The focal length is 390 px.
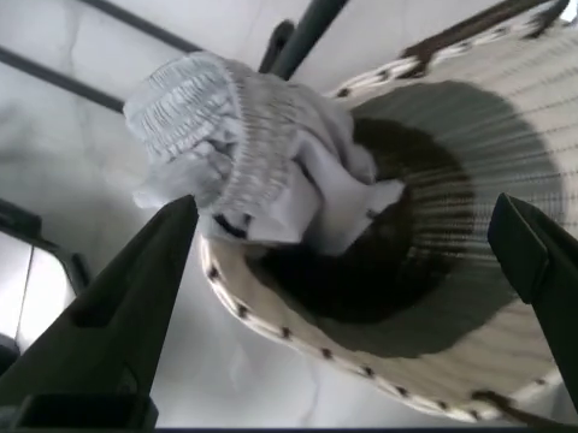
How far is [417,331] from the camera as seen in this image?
1.725 feet

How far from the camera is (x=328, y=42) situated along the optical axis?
0.76 meters

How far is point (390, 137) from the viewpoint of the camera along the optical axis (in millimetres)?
653

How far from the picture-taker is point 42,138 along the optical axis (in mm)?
642

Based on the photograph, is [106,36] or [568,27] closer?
[568,27]

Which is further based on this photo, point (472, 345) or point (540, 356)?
point (472, 345)

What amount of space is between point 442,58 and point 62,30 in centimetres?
62.7

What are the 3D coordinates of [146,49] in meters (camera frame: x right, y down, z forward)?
(-0.241, -0.283, 0.675)

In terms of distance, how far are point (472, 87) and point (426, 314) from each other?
32.4 cm

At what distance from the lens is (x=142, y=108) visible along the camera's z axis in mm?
253

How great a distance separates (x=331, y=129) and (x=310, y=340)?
6.23 inches

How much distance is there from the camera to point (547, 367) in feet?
1.11

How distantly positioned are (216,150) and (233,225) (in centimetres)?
6.6

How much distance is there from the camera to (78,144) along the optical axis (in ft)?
2.15

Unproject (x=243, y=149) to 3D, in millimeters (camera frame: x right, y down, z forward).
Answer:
(-24, -35, 209)

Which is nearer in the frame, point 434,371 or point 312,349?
point 312,349

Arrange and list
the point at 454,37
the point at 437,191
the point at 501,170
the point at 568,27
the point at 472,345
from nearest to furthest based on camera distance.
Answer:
the point at 454,37
the point at 568,27
the point at 472,345
the point at 501,170
the point at 437,191

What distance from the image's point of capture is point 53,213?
643mm

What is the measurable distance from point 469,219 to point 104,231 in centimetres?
62.3

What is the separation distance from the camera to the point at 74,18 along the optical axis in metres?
0.65

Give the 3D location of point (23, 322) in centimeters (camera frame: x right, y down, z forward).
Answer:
(-26.5, 10.7, 40.6)

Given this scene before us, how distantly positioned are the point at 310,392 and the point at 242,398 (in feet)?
0.42

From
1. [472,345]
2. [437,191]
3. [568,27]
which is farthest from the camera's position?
[437,191]
